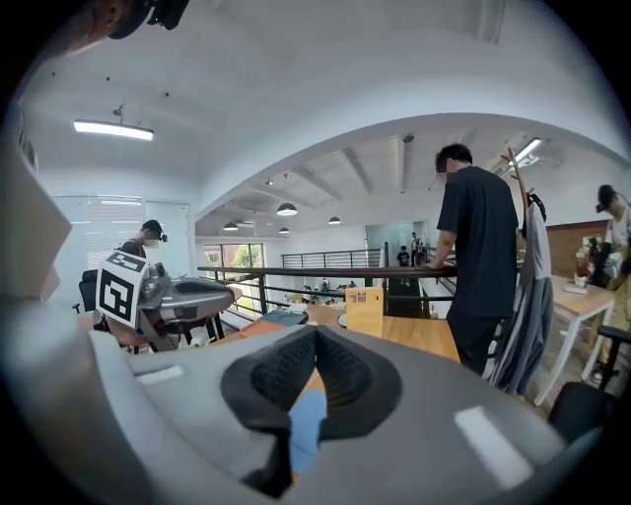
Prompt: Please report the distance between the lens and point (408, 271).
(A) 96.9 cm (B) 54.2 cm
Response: A

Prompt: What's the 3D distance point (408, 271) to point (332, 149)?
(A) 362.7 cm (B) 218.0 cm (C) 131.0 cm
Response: C

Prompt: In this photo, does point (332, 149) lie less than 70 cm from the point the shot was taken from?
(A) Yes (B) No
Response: B

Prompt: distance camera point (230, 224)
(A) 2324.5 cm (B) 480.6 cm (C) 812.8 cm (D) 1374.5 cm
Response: B

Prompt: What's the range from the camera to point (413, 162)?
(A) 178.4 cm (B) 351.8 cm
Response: B

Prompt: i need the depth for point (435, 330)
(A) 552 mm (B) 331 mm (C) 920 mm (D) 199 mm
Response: A

